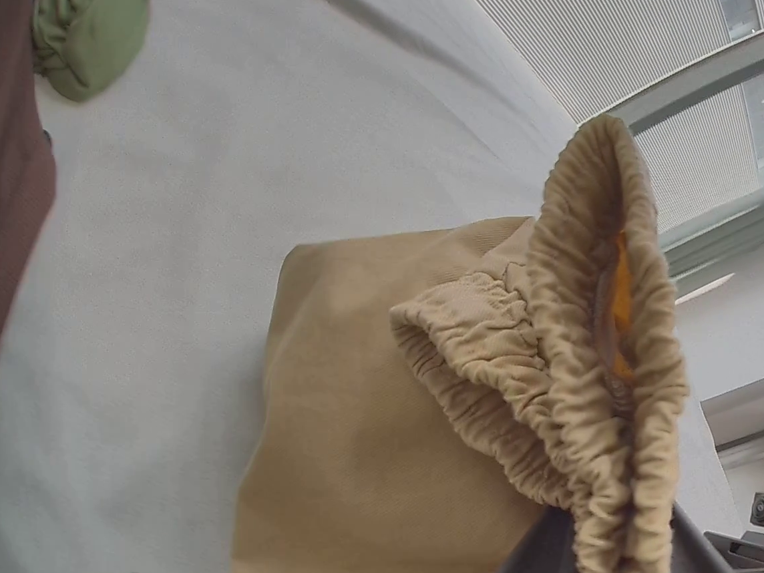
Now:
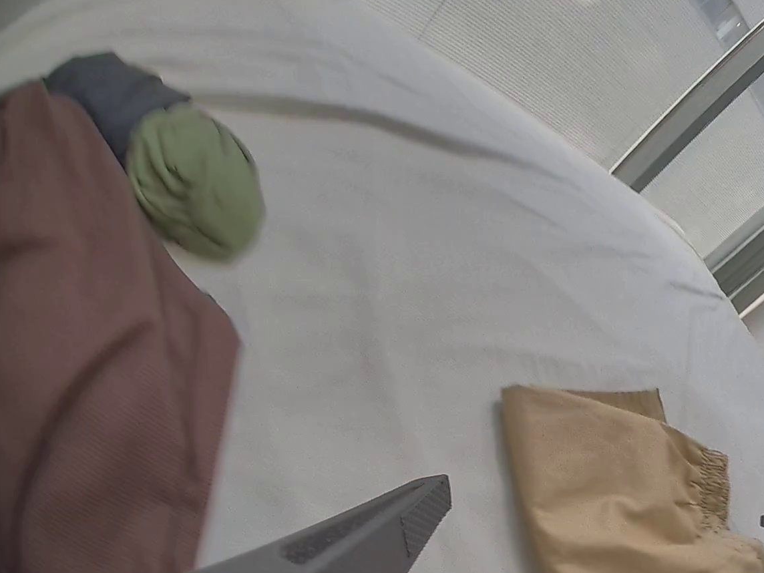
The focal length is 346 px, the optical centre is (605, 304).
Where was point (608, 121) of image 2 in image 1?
[588, 73]
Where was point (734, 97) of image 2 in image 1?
[724, 88]
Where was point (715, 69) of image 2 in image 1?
[714, 55]
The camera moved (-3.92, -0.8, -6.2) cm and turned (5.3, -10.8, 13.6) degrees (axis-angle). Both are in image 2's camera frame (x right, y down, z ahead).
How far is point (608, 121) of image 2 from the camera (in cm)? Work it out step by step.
Match in image 1: (588, 73)
Lens distortion: too large to triangulate
Estimated depth ≈ 129.3 cm
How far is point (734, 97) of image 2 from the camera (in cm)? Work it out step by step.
Match in image 1: (724, 88)
Lens distortion: too large to triangulate
Estimated depth ≈ 123.2 cm
